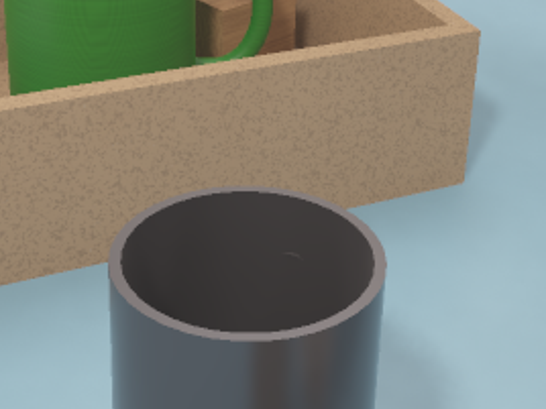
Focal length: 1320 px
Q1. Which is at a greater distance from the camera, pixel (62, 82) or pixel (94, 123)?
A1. pixel (62, 82)

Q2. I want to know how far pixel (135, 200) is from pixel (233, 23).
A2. about 142mm

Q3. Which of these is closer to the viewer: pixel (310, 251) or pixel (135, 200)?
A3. pixel (310, 251)

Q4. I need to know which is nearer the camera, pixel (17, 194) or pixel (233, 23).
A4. pixel (17, 194)

